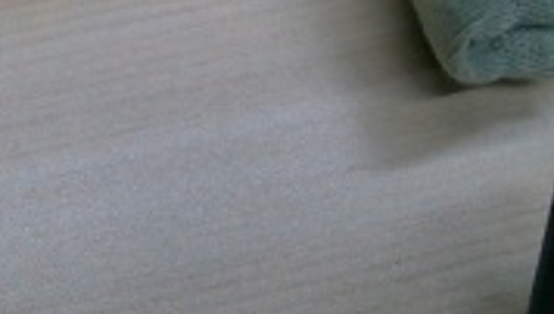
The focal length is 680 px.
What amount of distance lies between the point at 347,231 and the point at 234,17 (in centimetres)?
4.3

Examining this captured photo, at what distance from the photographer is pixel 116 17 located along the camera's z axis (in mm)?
118

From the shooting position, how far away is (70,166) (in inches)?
4.10

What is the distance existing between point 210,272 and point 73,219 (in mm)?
22

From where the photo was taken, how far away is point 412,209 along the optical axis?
0.365ft

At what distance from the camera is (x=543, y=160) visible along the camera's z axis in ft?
0.39

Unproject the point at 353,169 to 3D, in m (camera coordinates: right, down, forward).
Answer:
(0.012, 0.002, 0.113)

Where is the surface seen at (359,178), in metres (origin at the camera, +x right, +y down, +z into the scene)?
(0.013, 0.004, 0.112)

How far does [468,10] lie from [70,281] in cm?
7.3

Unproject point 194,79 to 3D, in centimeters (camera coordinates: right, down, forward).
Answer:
(-1.4, -1.3, 11.5)

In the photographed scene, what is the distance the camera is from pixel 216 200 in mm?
106

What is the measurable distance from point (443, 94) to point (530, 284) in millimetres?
33

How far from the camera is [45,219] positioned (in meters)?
0.10

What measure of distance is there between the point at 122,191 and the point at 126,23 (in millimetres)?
32

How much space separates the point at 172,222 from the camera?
10.3 cm

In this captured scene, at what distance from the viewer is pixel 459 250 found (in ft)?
0.36

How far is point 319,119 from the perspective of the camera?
0.379 ft
